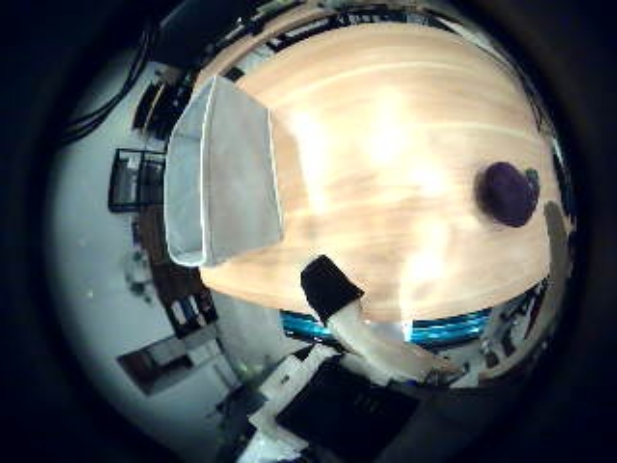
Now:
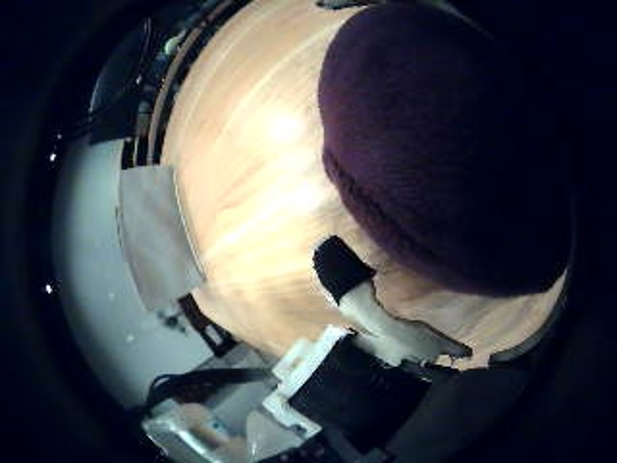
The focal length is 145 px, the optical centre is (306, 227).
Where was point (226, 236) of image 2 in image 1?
[383, 195]
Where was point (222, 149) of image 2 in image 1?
[406, 137]
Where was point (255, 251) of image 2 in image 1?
[417, 211]
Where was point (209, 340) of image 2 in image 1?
[172, 317]
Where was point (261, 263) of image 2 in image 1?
[418, 220]
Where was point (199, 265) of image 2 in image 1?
[281, 221]
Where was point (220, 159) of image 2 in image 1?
[401, 141]
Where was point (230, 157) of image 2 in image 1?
[414, 146]
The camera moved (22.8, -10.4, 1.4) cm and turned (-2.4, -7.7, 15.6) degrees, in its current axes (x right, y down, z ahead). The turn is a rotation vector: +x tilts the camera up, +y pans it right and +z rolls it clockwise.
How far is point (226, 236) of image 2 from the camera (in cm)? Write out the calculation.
Same point in image 1: (383, 195)
Lens distortion: too large to triangulate
Depth by eye ≈ 17.2 cm
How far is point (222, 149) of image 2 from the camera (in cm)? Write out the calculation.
Same point in image 1: (406, 137)
Lens distortion: too large to triangulate
Depth by eye ≈ 13.6 cm
